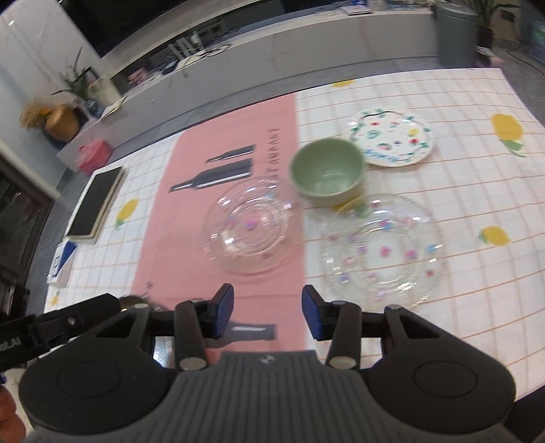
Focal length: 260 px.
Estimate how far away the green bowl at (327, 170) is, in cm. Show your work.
Actual size ≈ 9.4 cm
Edges: (292, 184), (364, 160)
Apparent size = √((364 − 292)² + (184 − 160)²) = 76 px
Distance = focal length × actual size / apparent size = 260 × 9.4 / 76 = 32.2 cm
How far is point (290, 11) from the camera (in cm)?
114.9
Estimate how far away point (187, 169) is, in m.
0.487
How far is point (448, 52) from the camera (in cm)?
87.6
